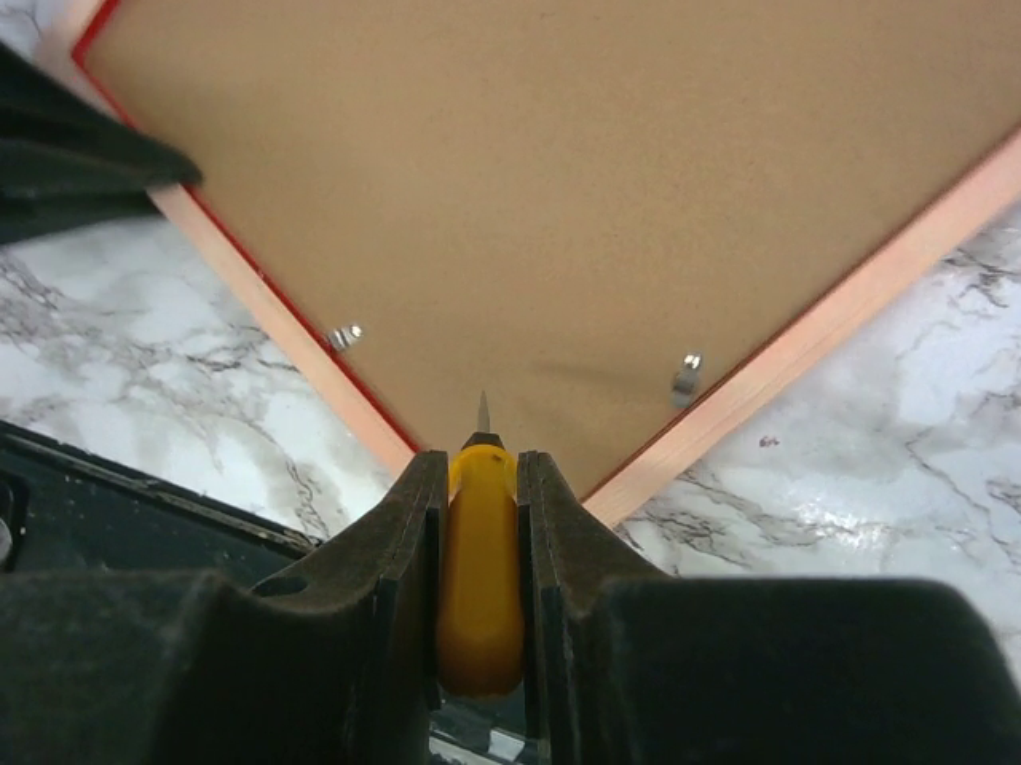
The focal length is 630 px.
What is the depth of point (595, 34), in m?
0.243
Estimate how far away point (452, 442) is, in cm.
26.9
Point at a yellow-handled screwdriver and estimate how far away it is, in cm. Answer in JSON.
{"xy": [480, 622], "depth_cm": 9.7}
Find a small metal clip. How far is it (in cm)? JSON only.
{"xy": [686, 381], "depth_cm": 24.4}
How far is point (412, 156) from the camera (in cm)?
26.1
